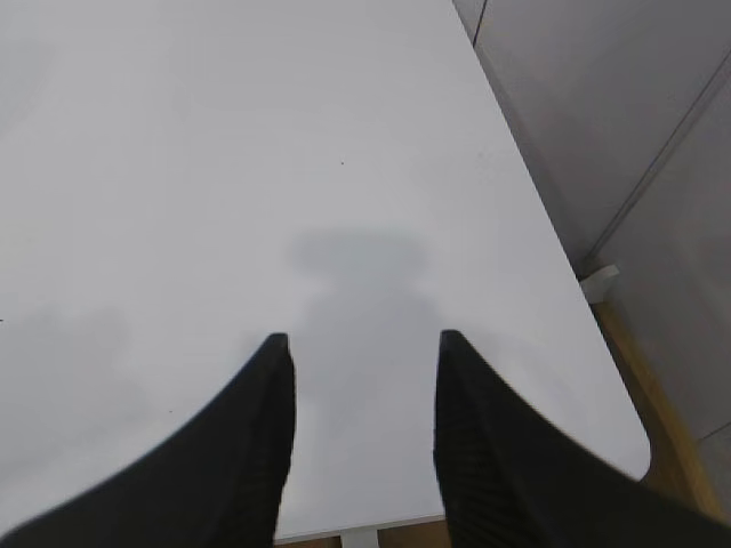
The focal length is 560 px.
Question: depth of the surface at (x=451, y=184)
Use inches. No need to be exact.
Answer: Judging by eye, the surface at (x=451, y=184) is 19 inches from the camera.

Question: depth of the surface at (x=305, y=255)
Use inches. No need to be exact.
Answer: Judging by eye, the surface at (x=305, y=255) is 17 inches from the camera.

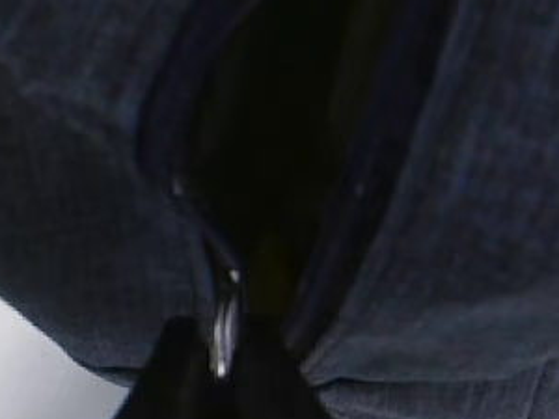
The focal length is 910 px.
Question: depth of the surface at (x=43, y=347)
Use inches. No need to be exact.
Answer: Judging by eye, the surface at (x=43, y=347) is 12 inches from the camera.

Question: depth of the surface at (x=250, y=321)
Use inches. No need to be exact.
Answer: Judging by eye, the surface at (x=250, y=321) is 5 inches from the camera.

